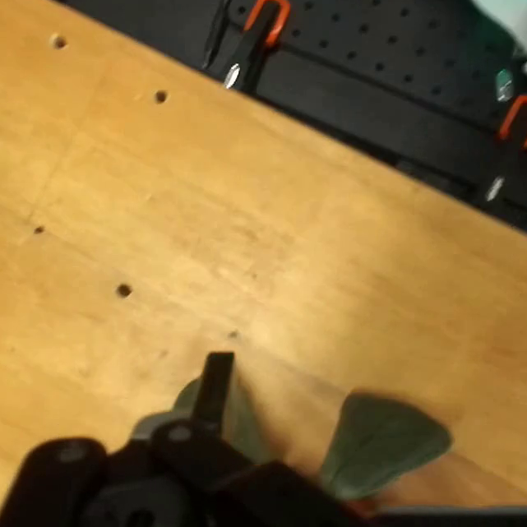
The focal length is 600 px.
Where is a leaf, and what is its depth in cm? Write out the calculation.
Position in the image: (390, 437)
Edge pixels: (372, 495), (404, 403)
Size in pixels = sqrt((404 - 372)^2 + (495 - 403)^2) = 97 px
Real size: about 5.8 cm
Depth = focal length * real size / size in pixels = 600 * 5.8 / 97 = 35.9 cm
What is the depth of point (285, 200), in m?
0.39
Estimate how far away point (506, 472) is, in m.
0.37
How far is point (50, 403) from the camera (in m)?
0.39
